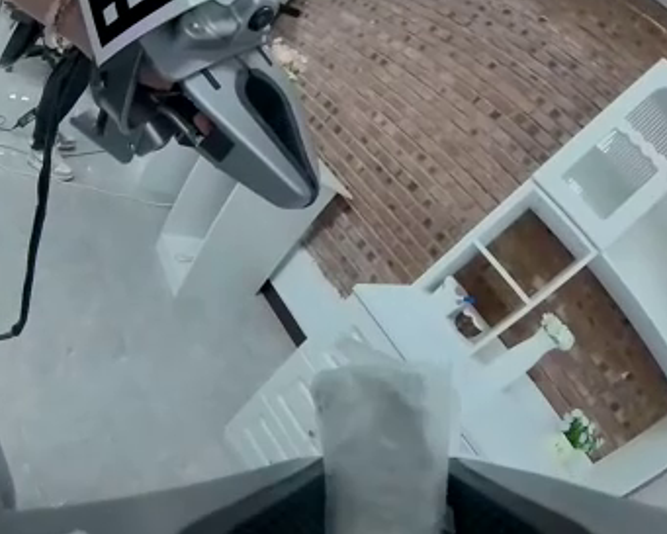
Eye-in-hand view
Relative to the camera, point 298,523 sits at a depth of 72 mm.
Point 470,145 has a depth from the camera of 1148 mm.
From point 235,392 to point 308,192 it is 1113 mm.
